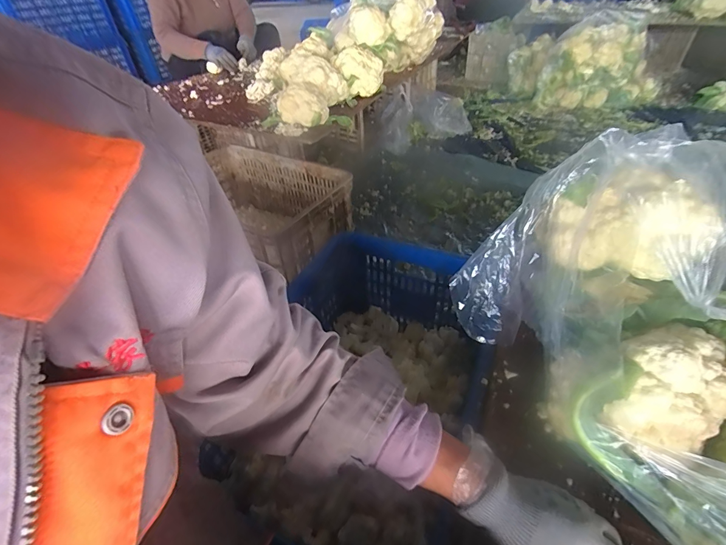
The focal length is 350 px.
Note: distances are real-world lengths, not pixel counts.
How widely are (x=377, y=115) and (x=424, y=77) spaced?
0.559 metres

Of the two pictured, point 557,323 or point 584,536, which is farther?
point 557,323

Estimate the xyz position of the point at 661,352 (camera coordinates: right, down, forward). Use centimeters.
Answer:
(25.7, 6.9, 30.4)

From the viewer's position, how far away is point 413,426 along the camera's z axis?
0.316 metres

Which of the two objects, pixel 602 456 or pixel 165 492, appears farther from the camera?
pixel 602 456

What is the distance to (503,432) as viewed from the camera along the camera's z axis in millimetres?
426

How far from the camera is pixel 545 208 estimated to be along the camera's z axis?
16.94 inches

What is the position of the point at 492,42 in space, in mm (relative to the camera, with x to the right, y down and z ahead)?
(873, -1551, 2388)

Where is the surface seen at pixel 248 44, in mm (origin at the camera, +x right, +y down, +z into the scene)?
(-585, -1172, 1814)

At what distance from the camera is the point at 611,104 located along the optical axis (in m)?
1.714

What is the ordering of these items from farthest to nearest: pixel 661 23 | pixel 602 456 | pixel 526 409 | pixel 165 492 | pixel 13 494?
pixel 661 23
pixel 526 409
pixel 602 456
pixel 165 492
pixel 13 494

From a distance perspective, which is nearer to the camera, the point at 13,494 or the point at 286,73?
the point at 13,494

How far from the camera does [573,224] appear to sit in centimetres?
41.2

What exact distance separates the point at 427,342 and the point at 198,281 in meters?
0.589

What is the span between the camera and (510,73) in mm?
2261

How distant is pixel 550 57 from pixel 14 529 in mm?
2428

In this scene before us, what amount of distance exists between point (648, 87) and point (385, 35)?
121.1cm

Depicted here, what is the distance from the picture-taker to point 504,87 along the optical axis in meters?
2.286

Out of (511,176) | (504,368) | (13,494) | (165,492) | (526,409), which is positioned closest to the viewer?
(13,494)

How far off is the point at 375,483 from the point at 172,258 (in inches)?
17.53

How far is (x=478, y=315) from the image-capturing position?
1.537 feet

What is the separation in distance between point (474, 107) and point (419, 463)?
7.620 feet

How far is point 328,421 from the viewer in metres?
0.309
